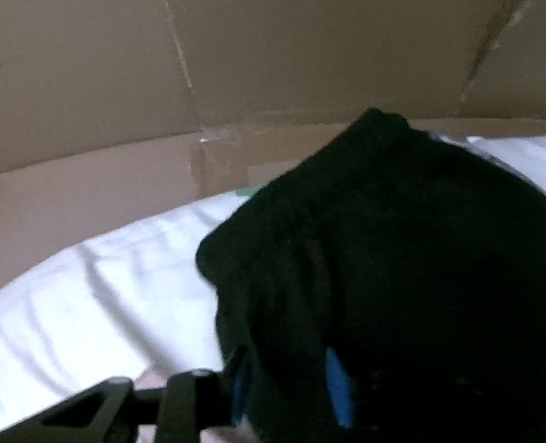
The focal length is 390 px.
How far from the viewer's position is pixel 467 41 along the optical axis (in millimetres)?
212

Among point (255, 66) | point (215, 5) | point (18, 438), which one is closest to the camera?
point (18, 438)

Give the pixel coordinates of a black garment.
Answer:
[446, 289]

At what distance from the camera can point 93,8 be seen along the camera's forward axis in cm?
18.1

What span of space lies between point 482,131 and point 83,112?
1.042 feet

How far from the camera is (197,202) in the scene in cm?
24.7

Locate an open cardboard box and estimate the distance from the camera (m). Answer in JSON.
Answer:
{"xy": [291, 30], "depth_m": 0.214}

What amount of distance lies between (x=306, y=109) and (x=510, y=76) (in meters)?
0.162

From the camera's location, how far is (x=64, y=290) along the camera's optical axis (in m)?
0.225

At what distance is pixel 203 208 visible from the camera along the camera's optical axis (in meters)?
0.240

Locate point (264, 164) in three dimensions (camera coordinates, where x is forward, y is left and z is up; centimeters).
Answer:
(27.0, 0.6, 4.1)

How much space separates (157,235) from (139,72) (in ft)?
0.369

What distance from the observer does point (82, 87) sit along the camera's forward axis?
9.29 inches

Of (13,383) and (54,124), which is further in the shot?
(54,124)

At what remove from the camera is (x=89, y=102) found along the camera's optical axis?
0.251 metres

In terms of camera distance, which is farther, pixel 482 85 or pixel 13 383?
pixel 482 85

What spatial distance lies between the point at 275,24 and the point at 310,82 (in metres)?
0.057

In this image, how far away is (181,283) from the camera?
0.716ft

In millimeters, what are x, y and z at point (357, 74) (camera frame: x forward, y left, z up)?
(247, -58, 104)
